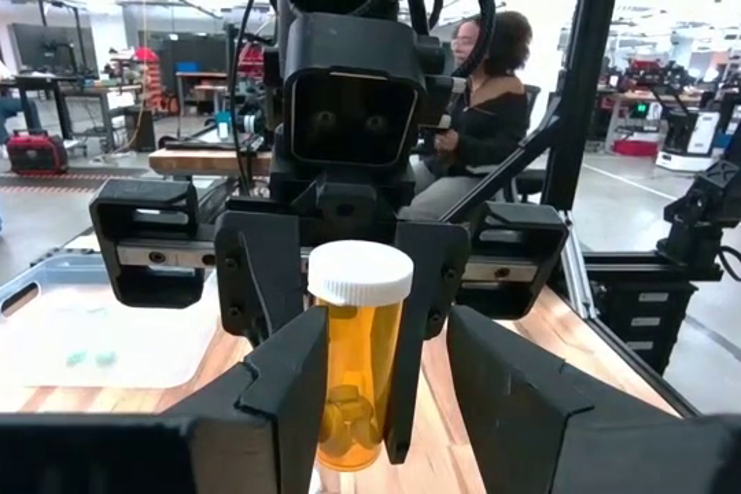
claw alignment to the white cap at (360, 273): left: 0.9cm / up: 1.2cm
